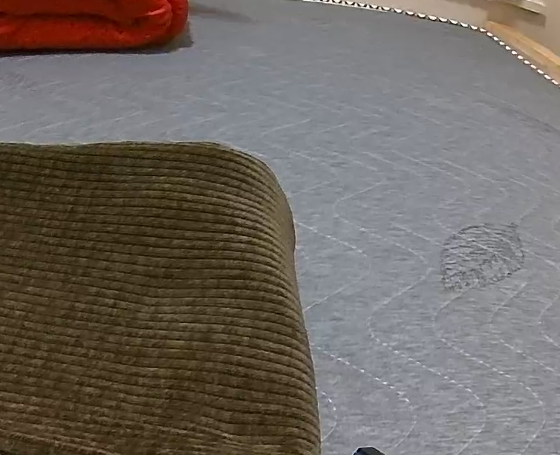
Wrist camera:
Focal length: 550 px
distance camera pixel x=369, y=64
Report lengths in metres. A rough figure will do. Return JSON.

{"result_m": 1.00}

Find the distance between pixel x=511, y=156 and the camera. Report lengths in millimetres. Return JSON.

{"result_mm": 744}

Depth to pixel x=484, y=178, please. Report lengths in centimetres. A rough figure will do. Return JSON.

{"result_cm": 66}

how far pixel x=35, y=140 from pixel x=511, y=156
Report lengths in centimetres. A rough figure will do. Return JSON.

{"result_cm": 62}

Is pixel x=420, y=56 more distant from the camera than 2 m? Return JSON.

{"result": false}

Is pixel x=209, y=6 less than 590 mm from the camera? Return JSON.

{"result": false}

